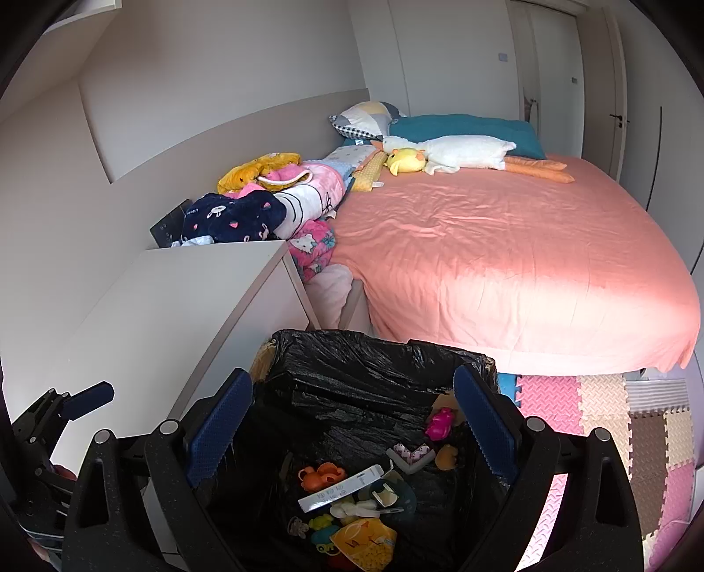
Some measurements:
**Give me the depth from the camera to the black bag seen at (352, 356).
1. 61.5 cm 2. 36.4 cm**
2

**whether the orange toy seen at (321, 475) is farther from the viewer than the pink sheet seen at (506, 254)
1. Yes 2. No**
2

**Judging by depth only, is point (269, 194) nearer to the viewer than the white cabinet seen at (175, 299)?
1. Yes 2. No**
2

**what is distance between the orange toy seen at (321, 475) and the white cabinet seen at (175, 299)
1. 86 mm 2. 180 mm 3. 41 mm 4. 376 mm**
4

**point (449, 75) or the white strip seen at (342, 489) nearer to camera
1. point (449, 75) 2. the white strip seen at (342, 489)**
2

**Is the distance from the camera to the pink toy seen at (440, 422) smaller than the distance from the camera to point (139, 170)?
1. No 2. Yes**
2

